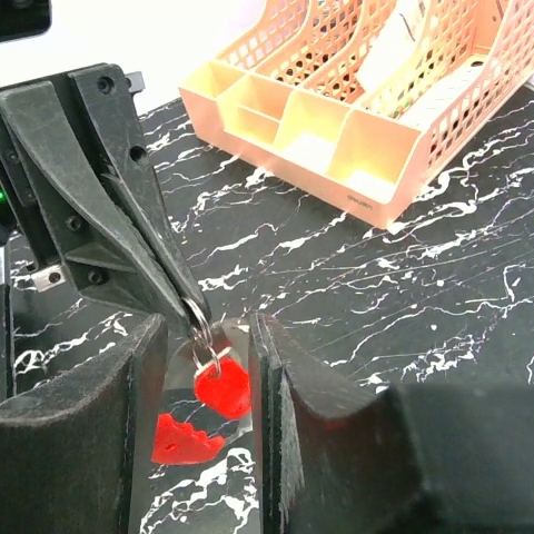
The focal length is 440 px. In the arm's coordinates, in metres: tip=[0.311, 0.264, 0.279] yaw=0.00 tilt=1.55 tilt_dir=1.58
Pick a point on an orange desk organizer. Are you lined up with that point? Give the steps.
Orange desk organizer: at (280, 100)
Going straight down, the gripper lands at: (235, 373)
Offset right in the picture ~ 0.036 m
Offset up in the picture ~ 0.413 m
Picture right, in the arm's axes = (cos(yaw), sin(yaw)) = (cos(0.00), sin(0.00)) = (1.000, 0.000)
Picture up, in the arm's axes = (-sin(yaw), cos(yaw)) = (0.000, 1.000)
Move = offset right * picture right + offset up * picture up = 0.036 * (1.000, 0.000) + 0.413 * (0.000, 1.000) = (0.036, 0.413) m
New position = tip + move = (0.311, 0.264) + (0.036, 0.413) = (0.347, 0.677) m
Length of the move = sqrt(0.036**2 + 0.413**2) = 0.415 m
Lined up (within 0.02 m)? 0.415 >= 0.02, so no
